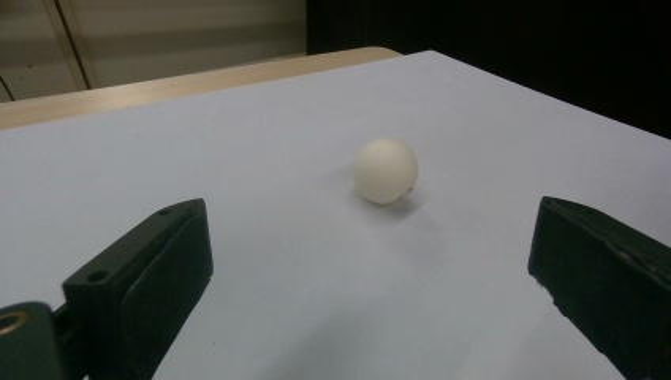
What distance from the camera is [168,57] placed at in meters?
1.277

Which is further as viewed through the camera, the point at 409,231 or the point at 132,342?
the point at 409,231

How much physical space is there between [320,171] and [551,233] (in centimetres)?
17.3

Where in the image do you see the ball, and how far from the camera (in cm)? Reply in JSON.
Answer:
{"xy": [385, 170], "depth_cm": 19.3}

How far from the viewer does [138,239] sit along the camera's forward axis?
0.209 feet

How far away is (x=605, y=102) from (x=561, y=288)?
74.6 centimetres

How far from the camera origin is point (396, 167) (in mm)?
193

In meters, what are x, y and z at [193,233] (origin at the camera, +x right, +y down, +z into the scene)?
(-0.031, 0.009, 0.074)

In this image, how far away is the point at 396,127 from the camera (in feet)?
0.974

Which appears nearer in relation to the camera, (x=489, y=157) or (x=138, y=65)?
(x=489, y=157)

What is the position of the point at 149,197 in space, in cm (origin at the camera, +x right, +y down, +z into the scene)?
(-10.9, 0.4, 20.1)

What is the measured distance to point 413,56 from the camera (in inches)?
17.76

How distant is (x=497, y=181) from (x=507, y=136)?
2.99 inches

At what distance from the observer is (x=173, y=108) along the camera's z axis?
0.284 m

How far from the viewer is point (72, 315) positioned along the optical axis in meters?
0.053

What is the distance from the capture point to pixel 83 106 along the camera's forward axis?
1.032 ft

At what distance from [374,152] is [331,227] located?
49 millimetres
